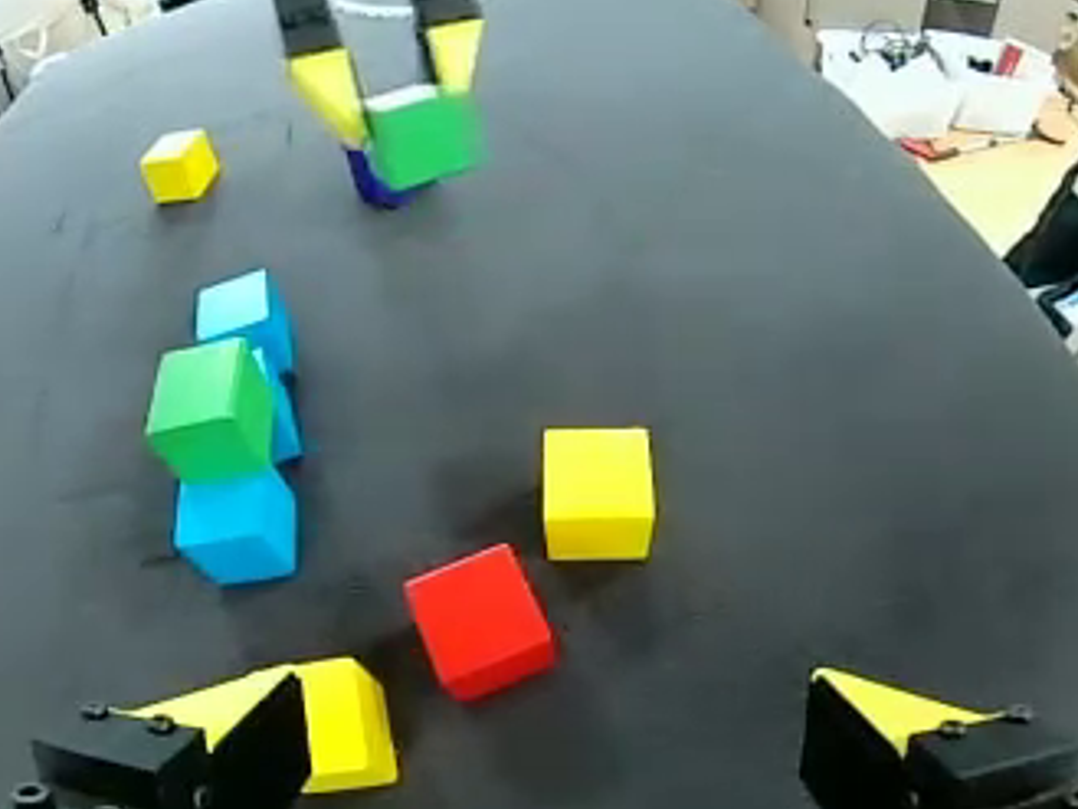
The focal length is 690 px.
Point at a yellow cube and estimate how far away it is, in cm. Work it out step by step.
Location: (597, 470)
Endpoints: (599, 430), (599, 558)
Span in the image = 558 - 430 = 128 px
True span: about 3.8 cm
Distance = focal length * true span / span in the image = 690 * 3.8 / 128 = 20.5 cm
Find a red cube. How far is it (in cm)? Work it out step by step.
Location: (489, 640)
Endpoints: (427, 646), (536, 600)
Span in the image = sqrt((536 - 427)^2 + (646 - 600)^2) = 118 px
True span: about 3.0 cm
Distance = focal length * true span / span in the image = 690 * 3.0 / 118 = 17.5 cm
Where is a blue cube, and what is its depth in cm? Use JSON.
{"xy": [234, 525], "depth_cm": 18.6}
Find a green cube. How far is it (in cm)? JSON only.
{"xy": [211, 404], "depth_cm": 17.6}
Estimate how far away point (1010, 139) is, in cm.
176.1
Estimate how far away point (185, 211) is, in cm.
33.2
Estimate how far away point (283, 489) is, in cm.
21.0
